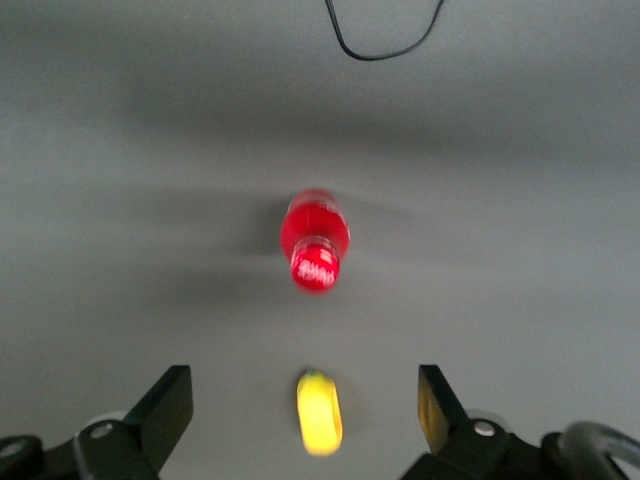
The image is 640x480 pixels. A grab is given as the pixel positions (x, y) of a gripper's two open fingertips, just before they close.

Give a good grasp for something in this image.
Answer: [[291, 410], [348, 401]]

